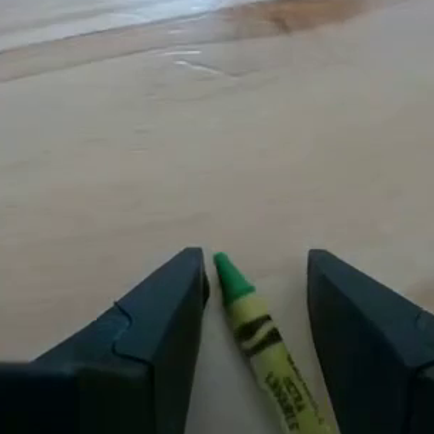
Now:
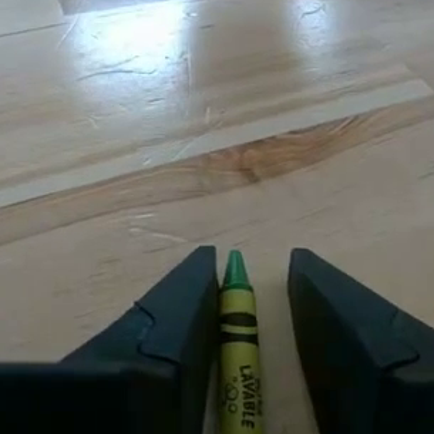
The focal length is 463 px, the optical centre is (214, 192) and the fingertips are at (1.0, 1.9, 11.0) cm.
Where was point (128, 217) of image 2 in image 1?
[176, 52]
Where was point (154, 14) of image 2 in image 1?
out of view
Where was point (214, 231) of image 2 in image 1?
[249, 68]
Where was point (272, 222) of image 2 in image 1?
[304, 67]
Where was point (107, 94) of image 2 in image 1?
out of view
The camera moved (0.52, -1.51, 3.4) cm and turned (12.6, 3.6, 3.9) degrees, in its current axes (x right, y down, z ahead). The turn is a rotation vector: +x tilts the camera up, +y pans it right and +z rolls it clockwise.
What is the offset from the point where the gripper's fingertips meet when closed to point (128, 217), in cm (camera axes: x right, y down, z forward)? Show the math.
Match in image 1: (176, 52)
Lens distortion: small
With the camera's turn undone = (176, 52) rotated by (-12.6, -3.6, -3.9) degrees = (143, 161)
Shift in y = 161 - 217 = -56 px
Pixels from centre = 161 - 192 = -31 px
Depth = (focal length * move down - pixels from centre * move ahead) / shift = (463 * (-1.51) - (-31) * 3.4) / (-56) = (-699.13 - (-105.4)) / (-56) = -593.73 / (-56) = 10.6 cm
Right of the camera = (x - centre x) * depth / focal length = (128 - 214) * 10.6 / 463 = -2.0 cm
Down from the camera = (y - centre y) * depth / focal length = (217 - 192) * 10.6 / 463 = 0.6 cm
Offset = (right, down, depth) - fingertips = (-2.0, 0.6, 10.6) - (1.0, 1.9, 11.0) = (-3.0, -1.3, -0.4) cm
Would closing now pinch that exact spot? maybe
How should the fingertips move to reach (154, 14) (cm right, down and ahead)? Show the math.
Match in image 1: out of view, so can't triangulate
Depth by eye: about 15.9 cm
Right of the camera = (x - centre x) * depth / focal length = (154 - 214) * 15.9 / 463 = -2.1 cm
Down from the camera = (y - centre y) * depth / focal length = (14 - 192) * 15.9 / 463 = -6.1 cm
Offset = (right, down, depth) - fingertips = (-2.1, -6.1, 15.9) - (1.0, 1.9, 11.0) = (-3.1, -8.0, 4.9) cm
Would closing now pinch that exact spot? no
